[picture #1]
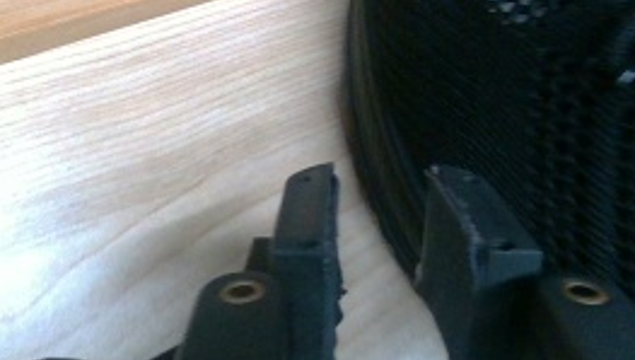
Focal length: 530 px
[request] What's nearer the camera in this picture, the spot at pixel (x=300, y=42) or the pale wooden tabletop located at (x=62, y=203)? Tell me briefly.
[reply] Looks like the pale wooden tabletop located at (x=62, y=203).
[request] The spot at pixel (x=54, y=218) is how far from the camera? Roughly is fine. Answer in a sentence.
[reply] That's 14 centimeters.
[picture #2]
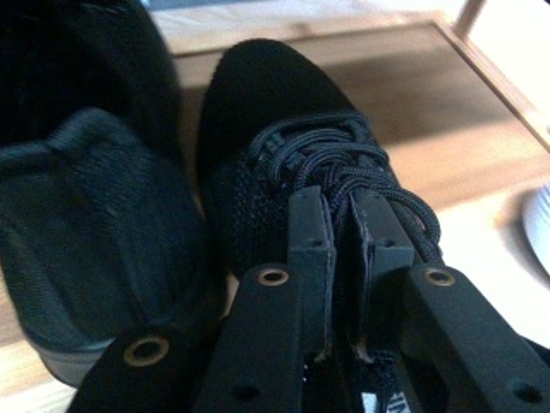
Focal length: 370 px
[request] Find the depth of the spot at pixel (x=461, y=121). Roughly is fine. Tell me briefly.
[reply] Somewhere near 28 centimeters.
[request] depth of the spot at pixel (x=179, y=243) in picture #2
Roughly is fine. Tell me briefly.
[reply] Estimated at 14 centimeters.
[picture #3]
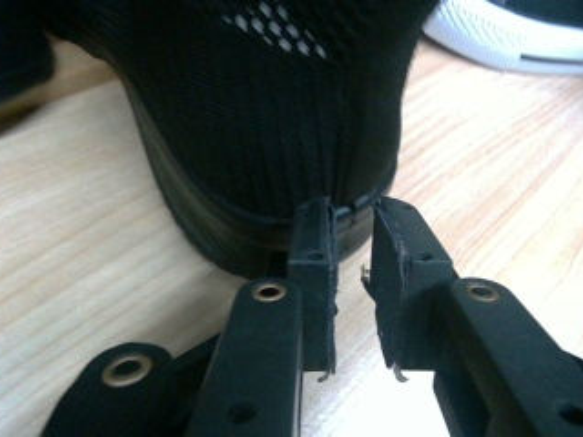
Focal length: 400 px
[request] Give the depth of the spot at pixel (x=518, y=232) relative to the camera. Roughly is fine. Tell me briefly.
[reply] 18 centimeters from the camera.
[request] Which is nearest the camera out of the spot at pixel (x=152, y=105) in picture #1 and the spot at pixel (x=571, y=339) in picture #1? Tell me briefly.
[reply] The spot at pixel (x=571, y=339) in picture #1, I think.
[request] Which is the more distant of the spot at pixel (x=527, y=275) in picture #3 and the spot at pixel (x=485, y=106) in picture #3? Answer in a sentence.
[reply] The spot at pixel (x=485, y=106) in picture #3 is deeper.
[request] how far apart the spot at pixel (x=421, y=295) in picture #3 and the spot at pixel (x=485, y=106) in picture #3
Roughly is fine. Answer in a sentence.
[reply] They're about 19 centimeters apart.
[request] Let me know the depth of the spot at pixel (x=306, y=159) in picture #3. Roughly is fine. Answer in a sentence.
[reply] It's 11 centimeters away.
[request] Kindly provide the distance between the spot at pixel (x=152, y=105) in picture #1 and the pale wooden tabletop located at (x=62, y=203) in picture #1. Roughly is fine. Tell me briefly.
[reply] Somewhere around 4 centimeters.
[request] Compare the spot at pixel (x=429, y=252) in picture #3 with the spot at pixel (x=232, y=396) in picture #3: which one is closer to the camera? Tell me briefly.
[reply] Should be the spot at pixel (x=232, y=396) in picture #3.
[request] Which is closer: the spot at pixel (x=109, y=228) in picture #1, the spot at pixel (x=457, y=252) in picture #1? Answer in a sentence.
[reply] The spot at pixel (x=457, y=252) in picture #1 is nearer.
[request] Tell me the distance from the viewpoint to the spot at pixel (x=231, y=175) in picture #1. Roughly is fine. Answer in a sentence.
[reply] Its depth is about 15 centimeters.
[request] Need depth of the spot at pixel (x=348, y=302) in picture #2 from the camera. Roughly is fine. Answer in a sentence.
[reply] I'd estimate 9 centimeters.
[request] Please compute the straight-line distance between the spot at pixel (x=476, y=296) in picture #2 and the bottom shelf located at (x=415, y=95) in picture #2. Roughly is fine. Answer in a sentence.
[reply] They're about 26 centimeters apart.
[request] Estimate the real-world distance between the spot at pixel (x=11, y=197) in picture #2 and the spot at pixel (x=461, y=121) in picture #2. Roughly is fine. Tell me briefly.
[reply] Around 29 centimeters.
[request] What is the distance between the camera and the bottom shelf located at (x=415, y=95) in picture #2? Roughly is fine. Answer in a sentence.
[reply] That's 29 centimeters.
